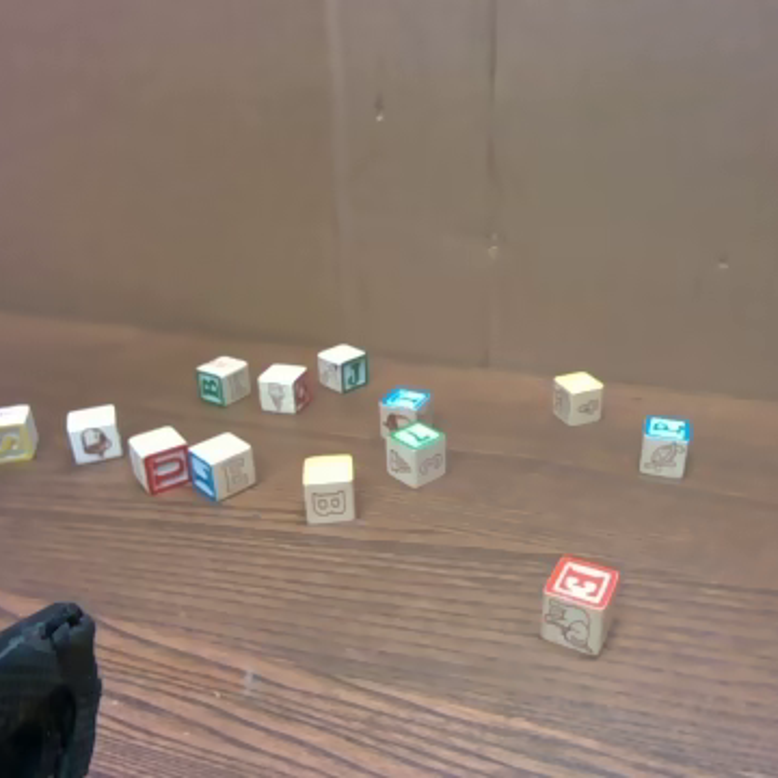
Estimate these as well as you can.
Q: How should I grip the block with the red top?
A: Close the gripper gently on two opposite side faces, then lift straight up.
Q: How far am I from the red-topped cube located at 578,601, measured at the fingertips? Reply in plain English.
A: The fingertips are 24.6cm from the red-topped cube located at 578,601.
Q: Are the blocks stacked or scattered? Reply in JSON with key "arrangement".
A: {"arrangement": "scattered"}
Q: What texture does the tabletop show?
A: dark brown wood grain
